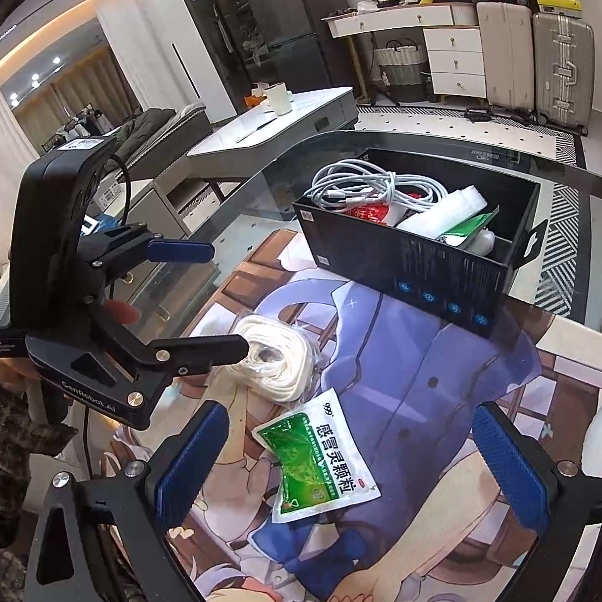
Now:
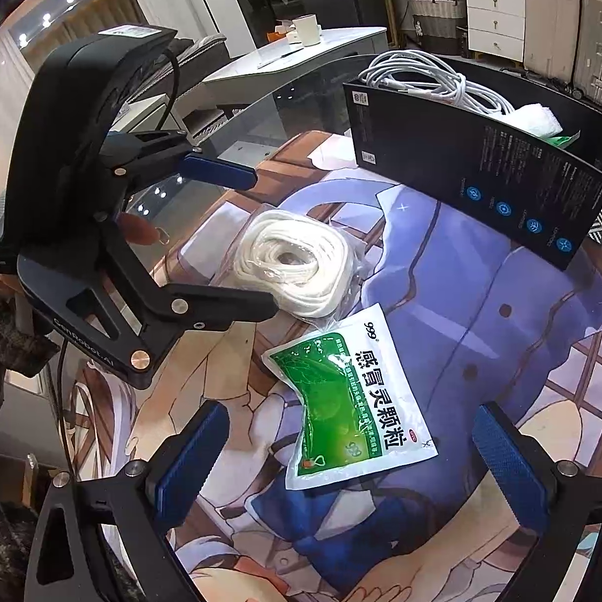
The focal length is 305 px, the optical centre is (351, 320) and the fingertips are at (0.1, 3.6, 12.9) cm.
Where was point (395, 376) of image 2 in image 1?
[346, 441]
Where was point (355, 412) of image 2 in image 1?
[317, 468]
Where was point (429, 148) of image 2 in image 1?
[364, 255]
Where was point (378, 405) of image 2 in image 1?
[333, 462]
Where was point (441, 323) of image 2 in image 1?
[380, 398]
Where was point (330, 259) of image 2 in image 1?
[294, 357]
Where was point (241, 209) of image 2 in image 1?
[227, 310]
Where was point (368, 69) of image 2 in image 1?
[313, 186]
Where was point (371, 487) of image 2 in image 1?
[335, 521]
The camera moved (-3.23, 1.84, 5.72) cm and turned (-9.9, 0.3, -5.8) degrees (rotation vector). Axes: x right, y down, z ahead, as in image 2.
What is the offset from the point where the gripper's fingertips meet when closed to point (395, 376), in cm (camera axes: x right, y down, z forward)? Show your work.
Match in image 1: (346, 441)
Lens distortion: small
Corrected for the turn = (346, 441) rotated by (9.9, -0.3, 5.8) degrees = (336, 382)
Parallax in x = 336 - 395 = -59 px
Pixels from centre = 336 - 351 = -15 px
Depth = (focal length * move right - pixels from centre * move ahead) / parallax = (305 * (-3.23) - (-15) * 5.72) / (-59) = (-985.15 - (-85.8)) / (-59) = -899.35 / (-59) = 15.2 cm
Right of the camera = (x - centre x) * depth / focal length = (395 - 351) * 15.2 / 305 = 2.2 cm
Down from the camera = (y - centre y) * depth / focal length = (376 - 320) * 15.2 / 305 = 2.8 cm
Offset = (right, down, depth) - fingertips = (2.2, 2.8, 15.2) - (0.1, 3.6, 12.9) = (2.1, -0.8, 2.3) cm
Would the fingertips close on that exact spot? no
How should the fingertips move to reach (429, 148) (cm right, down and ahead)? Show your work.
Match in image 1: (364, 255)
Lens distortion: too large to triangulate
Depth by eye ~ 16.3 cm
Right of the camera ~ 4.9 cm
Down from the camera ~ -10.7 cm
Offset = (right, down, depth) - fingertips = (4.9, -10.7, 16.3) - (0.1, 3.6, 12.9) = (4.8, -14.3, 3.4) cm
Would the fingertips close on that exact spot? no
